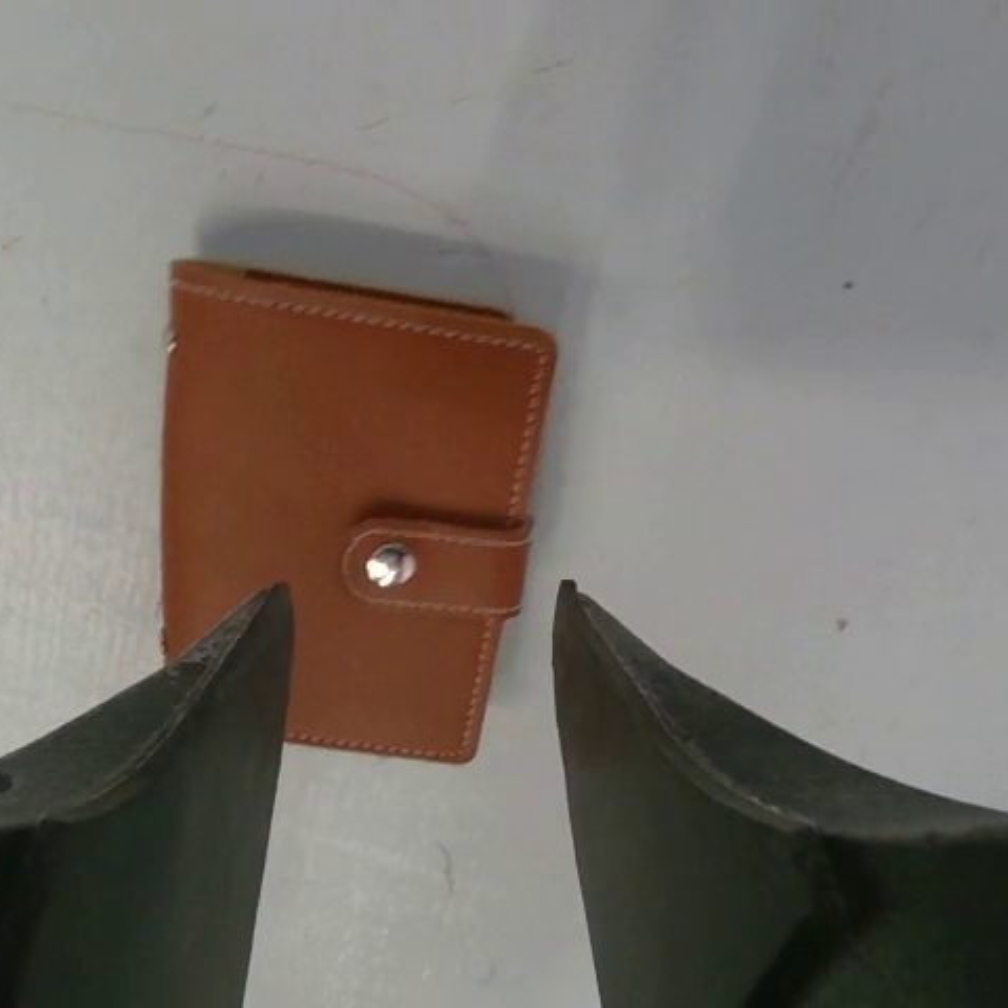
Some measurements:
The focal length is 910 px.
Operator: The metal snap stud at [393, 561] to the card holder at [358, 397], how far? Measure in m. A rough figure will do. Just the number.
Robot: 0.03
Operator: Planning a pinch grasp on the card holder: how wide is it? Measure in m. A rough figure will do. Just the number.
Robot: 0.08
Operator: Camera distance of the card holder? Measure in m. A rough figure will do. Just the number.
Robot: 0.18
